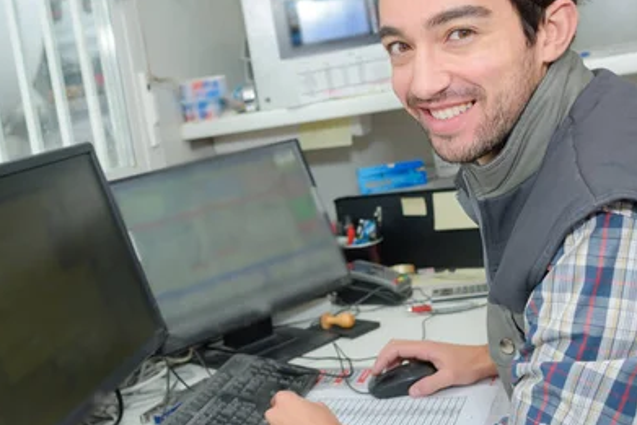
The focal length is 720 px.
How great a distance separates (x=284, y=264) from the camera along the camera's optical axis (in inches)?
57.0

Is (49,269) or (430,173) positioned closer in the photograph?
(49,269)

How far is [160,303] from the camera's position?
1278 mm

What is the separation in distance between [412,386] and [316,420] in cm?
23

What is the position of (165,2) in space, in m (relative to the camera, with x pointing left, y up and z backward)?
(0.39, 0.54, -1.83)

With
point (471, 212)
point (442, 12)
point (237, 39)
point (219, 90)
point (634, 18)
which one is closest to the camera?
point (442, 12)

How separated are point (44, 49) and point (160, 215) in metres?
0.43

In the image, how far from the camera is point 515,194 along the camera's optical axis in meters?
0.92

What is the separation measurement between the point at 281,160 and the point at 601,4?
8.14ft

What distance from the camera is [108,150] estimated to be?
1.61 meters

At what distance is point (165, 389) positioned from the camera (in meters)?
1.23

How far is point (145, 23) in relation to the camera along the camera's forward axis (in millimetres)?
1722

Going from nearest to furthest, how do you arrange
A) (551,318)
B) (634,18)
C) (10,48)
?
(551,318), (10,48), (634,18)

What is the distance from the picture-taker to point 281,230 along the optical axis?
147 centimetres

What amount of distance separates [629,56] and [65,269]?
4.03ft

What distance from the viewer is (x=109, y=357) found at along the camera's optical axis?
1033 mm

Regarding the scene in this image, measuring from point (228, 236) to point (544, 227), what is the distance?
2.52 feet

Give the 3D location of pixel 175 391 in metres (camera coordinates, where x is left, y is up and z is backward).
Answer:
(0.24, -0.30, -1.22)

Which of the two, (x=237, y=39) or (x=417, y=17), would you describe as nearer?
(x=417, y=17)

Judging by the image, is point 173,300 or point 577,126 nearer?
point 577,126

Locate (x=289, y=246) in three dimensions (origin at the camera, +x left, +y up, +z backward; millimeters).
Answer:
(60, -69, -1468)

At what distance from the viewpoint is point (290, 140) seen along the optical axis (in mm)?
1543

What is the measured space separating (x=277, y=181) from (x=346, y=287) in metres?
0.30
